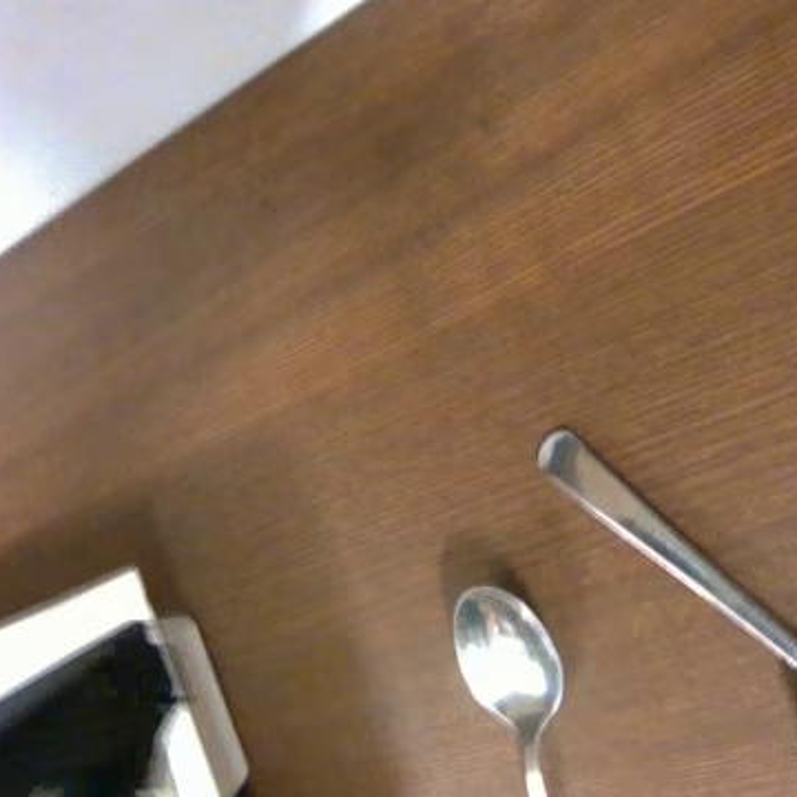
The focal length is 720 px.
For the TCP to aim directly at the spoon, the required in-plane correction is 0.011 m right and 0.147 m down.
Projected onto the approach axis, the distance from the fingertips to the spoon comes to 0.145 m.
